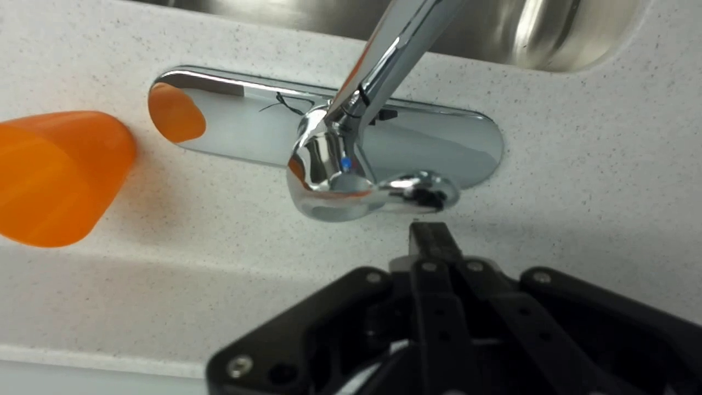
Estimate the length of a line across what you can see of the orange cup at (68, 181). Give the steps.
Physical size ≈ 8.4 cm
Edges: (68, 112), (68, 244)
Apparent size = 244 − 112 = 132 px
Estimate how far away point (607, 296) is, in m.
0.111
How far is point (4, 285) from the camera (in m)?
0.300
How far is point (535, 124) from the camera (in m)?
0.298
